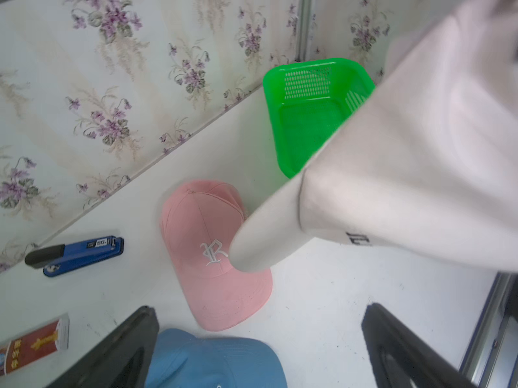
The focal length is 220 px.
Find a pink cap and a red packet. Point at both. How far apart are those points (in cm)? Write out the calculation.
Pink cap: pixel (203, 217), depth ≈ 36.7 cm
Red packet: pixel (43, 341), depth ≈ 37.3 cm
Gap across the image ≈ 34.1 cm
Depth gap = 37.3 − 36.7 = 0.6 cm
Straight-line distance = √(gap across the image² + depth gap²) = √(34.1² + 0.6²) = 34.1 cm
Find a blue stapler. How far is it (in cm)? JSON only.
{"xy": [60, 259], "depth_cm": 41.7}
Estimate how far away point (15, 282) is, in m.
0.445
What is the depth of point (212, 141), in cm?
61.0
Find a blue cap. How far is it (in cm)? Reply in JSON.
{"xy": [192, 362], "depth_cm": 28.6}
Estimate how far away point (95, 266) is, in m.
0.451
